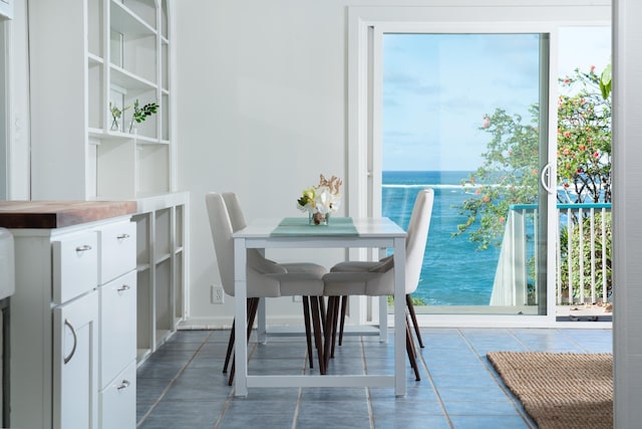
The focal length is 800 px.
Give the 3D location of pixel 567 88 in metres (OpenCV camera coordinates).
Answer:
(2.16, -1.10, 6.96)

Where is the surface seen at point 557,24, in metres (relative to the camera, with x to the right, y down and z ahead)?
(1.59, -1.28, 5.35)

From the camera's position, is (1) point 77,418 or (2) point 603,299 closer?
(1) point 77,418

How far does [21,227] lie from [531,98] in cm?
420

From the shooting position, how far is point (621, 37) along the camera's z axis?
2.37 m

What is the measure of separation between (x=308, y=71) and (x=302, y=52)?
134mm

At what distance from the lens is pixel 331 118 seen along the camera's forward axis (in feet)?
17.6

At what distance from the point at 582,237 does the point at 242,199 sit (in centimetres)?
283

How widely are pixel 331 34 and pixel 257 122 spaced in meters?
0.77

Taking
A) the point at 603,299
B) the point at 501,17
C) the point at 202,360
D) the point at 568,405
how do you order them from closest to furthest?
1. the point at 568,405
2. the point at 202,360
3. the point at 501,17
4. the point at 603,299

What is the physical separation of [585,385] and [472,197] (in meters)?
1.96

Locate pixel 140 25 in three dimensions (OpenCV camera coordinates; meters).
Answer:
(-1.06, -1.11, 4.66)

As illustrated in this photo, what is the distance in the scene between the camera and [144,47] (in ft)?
17.0

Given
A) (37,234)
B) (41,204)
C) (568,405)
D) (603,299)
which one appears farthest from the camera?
(603,299)

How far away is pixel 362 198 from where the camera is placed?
5410 millimetres

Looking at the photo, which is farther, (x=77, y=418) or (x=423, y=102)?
(x=423, y=102)

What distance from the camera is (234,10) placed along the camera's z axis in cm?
534

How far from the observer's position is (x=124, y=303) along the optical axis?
8.83 feet

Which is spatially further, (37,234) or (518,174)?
(518,174)

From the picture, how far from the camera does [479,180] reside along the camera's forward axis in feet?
18.2

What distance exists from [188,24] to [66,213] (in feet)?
11.5

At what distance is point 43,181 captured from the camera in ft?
11.5

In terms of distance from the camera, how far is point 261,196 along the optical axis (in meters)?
5.39
